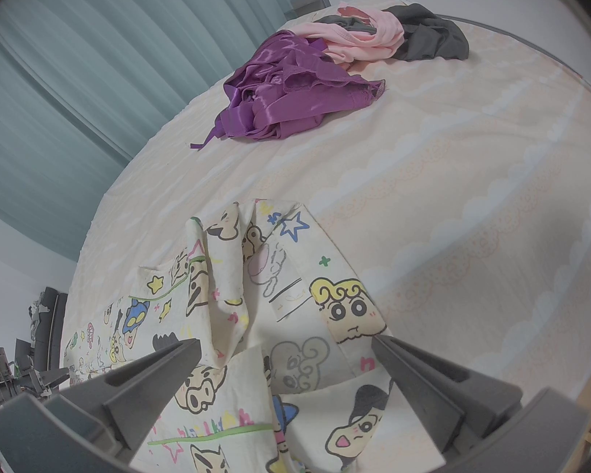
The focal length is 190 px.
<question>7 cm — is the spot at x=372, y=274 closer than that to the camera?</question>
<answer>No</answer>
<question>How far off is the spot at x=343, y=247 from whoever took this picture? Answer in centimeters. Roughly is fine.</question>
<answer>13 cm</answer>
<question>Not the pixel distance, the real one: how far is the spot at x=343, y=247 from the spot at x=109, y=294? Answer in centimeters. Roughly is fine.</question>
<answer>41 cm</answer>
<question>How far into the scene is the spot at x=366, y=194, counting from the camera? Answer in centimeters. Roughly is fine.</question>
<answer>14 cm</answer>
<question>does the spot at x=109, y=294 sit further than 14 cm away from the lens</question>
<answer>Yes</answer>
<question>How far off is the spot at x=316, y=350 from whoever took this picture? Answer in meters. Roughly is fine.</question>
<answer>0.10 m</answer>
